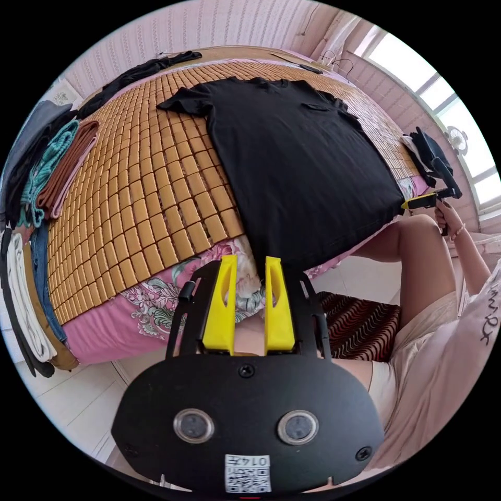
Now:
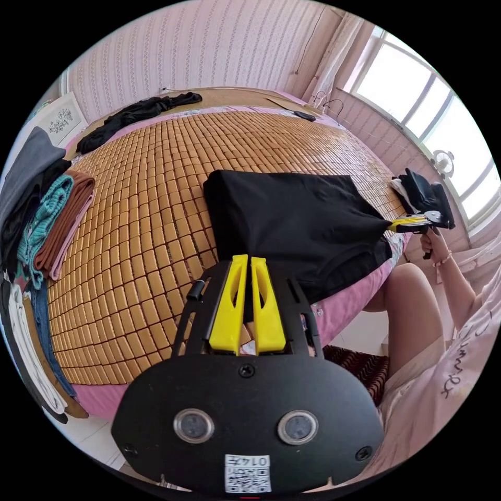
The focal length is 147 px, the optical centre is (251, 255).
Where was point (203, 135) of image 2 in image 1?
[203, 79]
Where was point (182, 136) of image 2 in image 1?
[182, 82]
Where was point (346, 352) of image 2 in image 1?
[351, 300]
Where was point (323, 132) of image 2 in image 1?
[331, 85]
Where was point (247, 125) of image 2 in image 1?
[247, 71]
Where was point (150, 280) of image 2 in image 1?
[143, 184]
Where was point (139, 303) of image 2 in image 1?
[129, 207]
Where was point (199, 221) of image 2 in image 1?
[196, 134]
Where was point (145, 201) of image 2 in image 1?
[146, 129]
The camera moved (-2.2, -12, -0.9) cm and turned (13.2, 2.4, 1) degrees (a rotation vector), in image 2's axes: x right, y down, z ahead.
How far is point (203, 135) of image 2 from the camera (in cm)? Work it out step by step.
In image 1: (203, 79)
Lens distortion: too large to triangulate
Depth by eye ≈ 42.7 cm
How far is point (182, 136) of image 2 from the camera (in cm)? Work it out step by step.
In image 1: (182, 82)
Lens distortion: too large to triangulate
Depth by eye ≈ 41.2 cm
